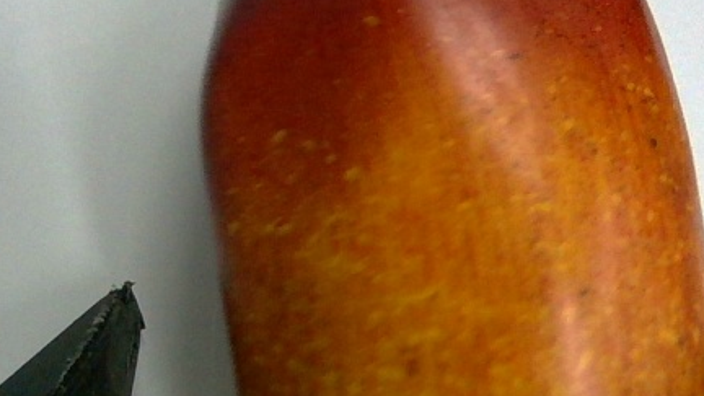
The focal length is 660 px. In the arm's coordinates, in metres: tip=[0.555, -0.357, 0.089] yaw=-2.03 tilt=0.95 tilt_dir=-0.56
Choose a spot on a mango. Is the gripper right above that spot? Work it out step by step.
Mango: at (465, 209)
Where the gripper would land: (407, 303)
Error right in the picture: about -0.003 m
Error up in the picture: about 0.001 m
Picture right, in the arm's axes = (cos(yaw), sin(yaw)) = (cos(-2.03), sin(-2.03)) = (-0.443, -0.896)
Picture up, in the arm's axes = (-sin(yaw), cos(yaw)) = (0.896, -0.443)
Move = error right * picture right + error up * picture up = -0.003 * (-0.443, -0.896) + 0.001 * (0.896, -0.443) = (0.002, 0.002) m
Goal = tip + move = (0.555, -0.357) + (0.002, 0.002) = (0.557, -0.355) m
Distance to move = sqrt(0.002^2 + 0.002^2) = 0.003 m
Lined up (within 0.02 m)? 0.003 < 0.02, so yes
